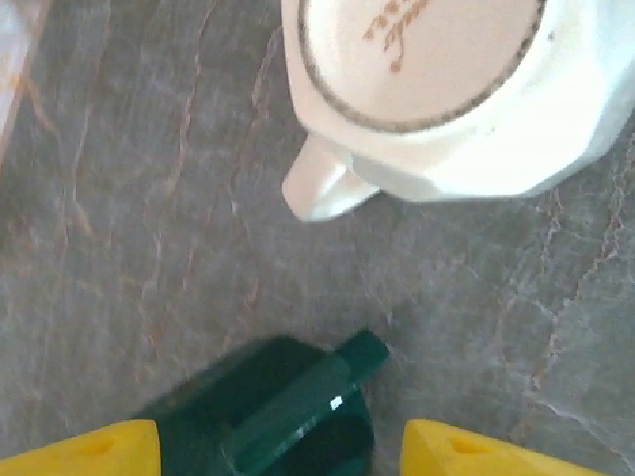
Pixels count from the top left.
depth check: the dark green mug at 262,429 vs the white mug at 479,49, which is farther

dark green mug

depth check: the spot at 508,95 vs the spot at 380,385, which is farther

spot at 380,385

depth check: the spot at 300,53 vs the spot at 506,412, which is farther

spot at 506,412

Where along the depth axis is the spot at 384,319, counting from the camera, in cm?

22.8

What distance separates the spot at 384,388 from the camera, in cm?

23.2

Depth reading at the spot at 506,426, in cm?

21.1

Tell me how far it is between the dark green mug at 262,429 and the white mug at 479,49. Report lengths in cm.

13.0

I need the actual distance from the spot at 384,388 to the spot at 384,319, not the on-screen one. Report lengths in cm.

3.1

